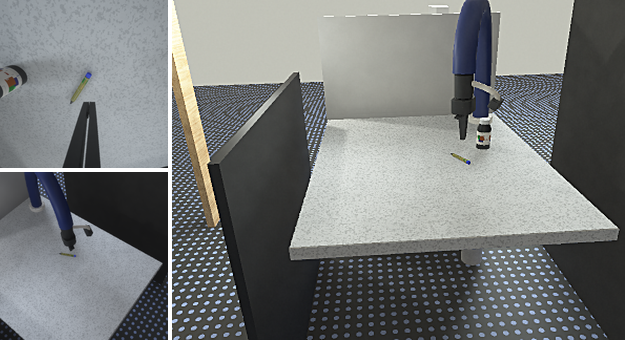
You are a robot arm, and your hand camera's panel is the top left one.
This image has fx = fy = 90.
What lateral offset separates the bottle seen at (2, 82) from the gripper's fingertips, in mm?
Left 134 millimetres.
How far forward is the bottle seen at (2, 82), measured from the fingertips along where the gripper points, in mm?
About 27 millimetres.
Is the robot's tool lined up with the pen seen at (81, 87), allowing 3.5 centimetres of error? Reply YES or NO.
YES.
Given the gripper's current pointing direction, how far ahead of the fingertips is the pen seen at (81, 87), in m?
About 0.063 metres.
